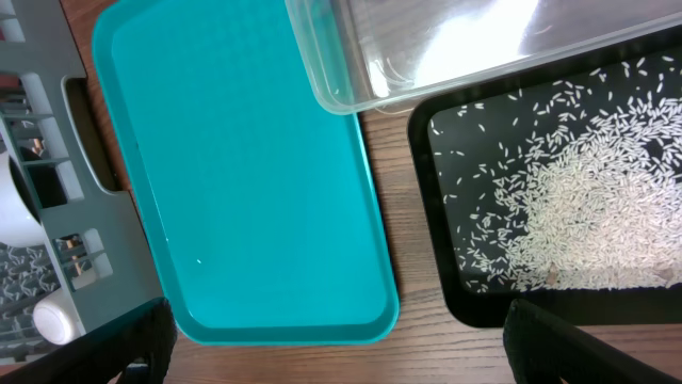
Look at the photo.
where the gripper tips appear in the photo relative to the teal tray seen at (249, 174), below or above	below
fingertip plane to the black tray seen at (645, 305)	12.6cm
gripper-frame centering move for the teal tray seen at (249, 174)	9.7cm to the left; 6.8cm down
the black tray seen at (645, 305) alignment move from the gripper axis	22.7cm to the right; 11.2cm down
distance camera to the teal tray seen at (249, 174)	37.3cm
